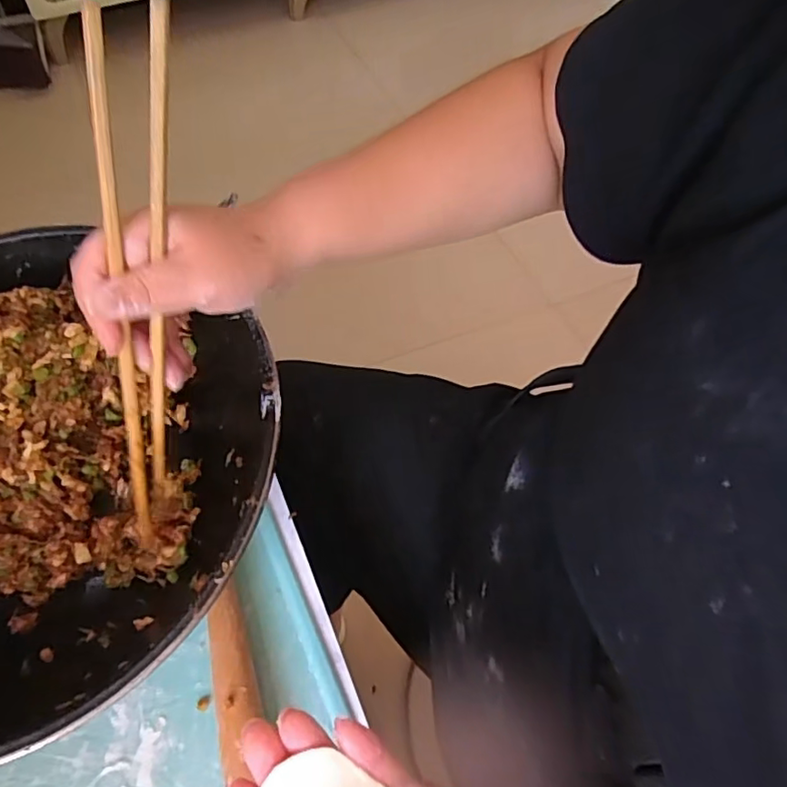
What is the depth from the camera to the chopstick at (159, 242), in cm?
27.2
